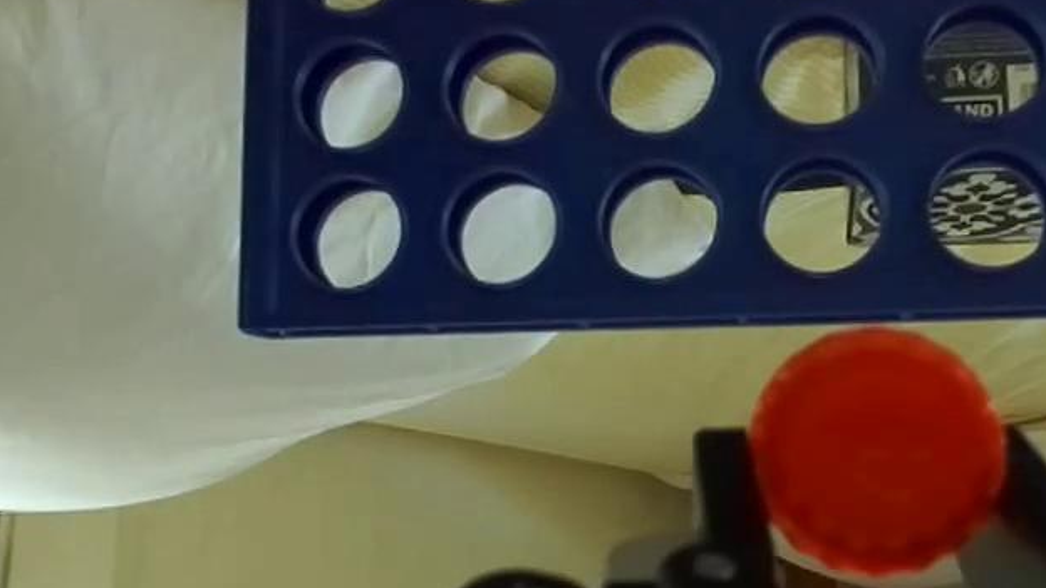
Any idea how wide the red-orange chip is?
Answer:
0.031 m.
